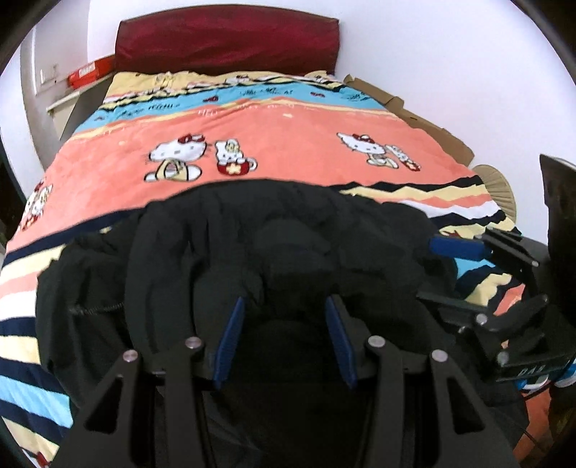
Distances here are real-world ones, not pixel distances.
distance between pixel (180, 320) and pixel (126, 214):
25.0 cm
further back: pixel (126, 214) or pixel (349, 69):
pixel (349, 69)
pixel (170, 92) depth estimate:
76.6 cm
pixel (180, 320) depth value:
12.9 cm
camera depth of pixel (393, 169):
52.2 cm
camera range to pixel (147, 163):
38.0 cm
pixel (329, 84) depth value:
101.9 cm
